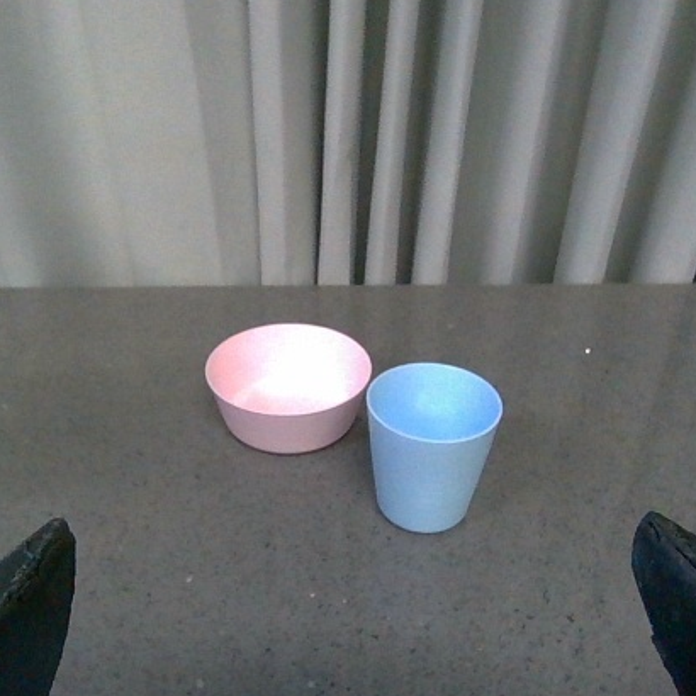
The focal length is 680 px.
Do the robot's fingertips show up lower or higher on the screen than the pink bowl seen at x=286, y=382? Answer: The robot's fingertips are lower in the photo.
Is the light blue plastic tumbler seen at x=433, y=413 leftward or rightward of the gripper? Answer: I'm going with right.
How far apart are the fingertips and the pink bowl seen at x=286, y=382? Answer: Estimated at 441 mm.
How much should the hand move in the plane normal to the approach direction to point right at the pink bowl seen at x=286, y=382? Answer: Move the gripper 17 mm left and 201 mm down.
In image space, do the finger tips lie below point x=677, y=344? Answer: Yes.
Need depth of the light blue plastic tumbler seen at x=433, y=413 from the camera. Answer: It's roughly 428 mm from the lens.
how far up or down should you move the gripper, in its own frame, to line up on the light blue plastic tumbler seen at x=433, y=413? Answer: Move 161 mm down.
